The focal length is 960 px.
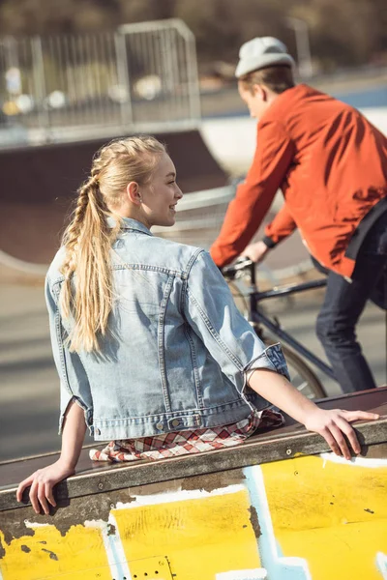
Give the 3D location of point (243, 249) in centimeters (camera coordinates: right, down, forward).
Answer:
(24, -19, 457)

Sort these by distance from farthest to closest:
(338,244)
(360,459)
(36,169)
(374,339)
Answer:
(36,169) → (374,339) → (338,244) → (360,459)

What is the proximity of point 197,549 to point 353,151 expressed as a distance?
2.12 metres

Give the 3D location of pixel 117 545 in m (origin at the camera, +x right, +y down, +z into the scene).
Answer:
(-0.23, 0.77, 2.86)

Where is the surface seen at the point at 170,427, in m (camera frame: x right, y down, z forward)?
(-0.07, 0.42, 2.88)

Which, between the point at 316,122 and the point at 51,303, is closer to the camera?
the point at 51,303

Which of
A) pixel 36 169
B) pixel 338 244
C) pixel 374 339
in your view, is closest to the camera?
pixel 338 244

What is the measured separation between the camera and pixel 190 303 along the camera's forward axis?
2773mm

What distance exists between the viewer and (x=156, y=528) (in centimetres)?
285

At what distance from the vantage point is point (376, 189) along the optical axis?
4230mm

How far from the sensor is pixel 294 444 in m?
2.78

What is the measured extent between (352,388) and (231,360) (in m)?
1.86

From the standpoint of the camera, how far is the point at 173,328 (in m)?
2.82

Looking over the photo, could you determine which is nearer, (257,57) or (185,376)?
(185,376)

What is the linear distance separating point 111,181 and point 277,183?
5.39 ft

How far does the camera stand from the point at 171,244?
9.26 feet

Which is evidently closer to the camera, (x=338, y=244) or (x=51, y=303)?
(x=51, y=303)

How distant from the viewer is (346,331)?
14.7ft

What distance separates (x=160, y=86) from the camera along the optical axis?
21.4m

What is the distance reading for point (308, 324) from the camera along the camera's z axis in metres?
7.69

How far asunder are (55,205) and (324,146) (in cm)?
931

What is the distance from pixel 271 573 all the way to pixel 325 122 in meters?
2.22

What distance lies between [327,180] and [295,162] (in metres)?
0.19
